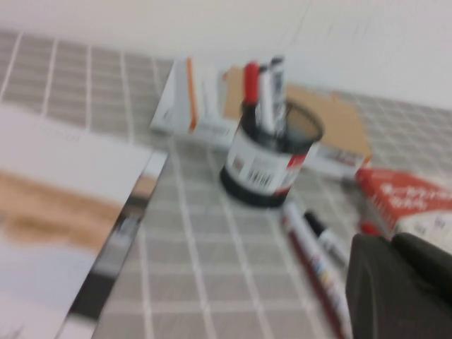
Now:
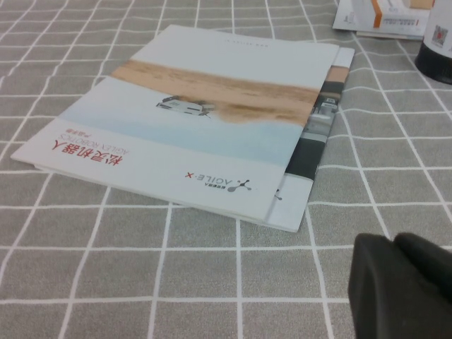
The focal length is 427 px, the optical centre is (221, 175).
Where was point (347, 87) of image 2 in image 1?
[152, 201]
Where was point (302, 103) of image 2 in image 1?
[102, 222]
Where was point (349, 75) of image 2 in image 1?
[157, 186]
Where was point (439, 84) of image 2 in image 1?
[234, 206]
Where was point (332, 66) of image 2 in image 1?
[141, 174]
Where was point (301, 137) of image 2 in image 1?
[92, 269]
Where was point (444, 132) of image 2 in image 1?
[229, 265]
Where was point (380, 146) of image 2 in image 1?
[169, 282]
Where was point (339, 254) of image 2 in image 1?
out of view
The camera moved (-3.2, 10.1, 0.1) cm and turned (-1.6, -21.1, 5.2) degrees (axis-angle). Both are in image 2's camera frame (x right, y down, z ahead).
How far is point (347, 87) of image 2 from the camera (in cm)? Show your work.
Same point in image 1: (152, 201)
Lens distortion: small
Corrected for the turn = (152, 201) rotated by (1.6, 21.1, -5.2) degrees = (313, 188)
Shift in y = 188 - 87 = 101 px
Pixels from centre = 188 - 175 = 13 px
Depth = (focal length * move down - pixels from centre * move ahead) / shift = (427 * 10.1 - 13 * 0.1) / 101 = (4312.7 - 1.3) / 101 = 4311.4 / 101 = 42.7 cm
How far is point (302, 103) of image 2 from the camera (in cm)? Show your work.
Same point in image 1: (102, 222)
Lens distortion: small
Corrected for the turn = (102, 222) rotated by (1.6, 21.1, -5.2) degrees = (266, 212)
Shift in y = 212 - 103 = 109 px
Pixels from centre = 212 - 175 = 37 px
Depth = (focal length * move down - pixels from centre * move ahead) / shift = (427 * 10.1 - 37 * 0.1) / 109 = (4312.7 - 3.7) / 109 = 4309 / 109 = 39.5 cm
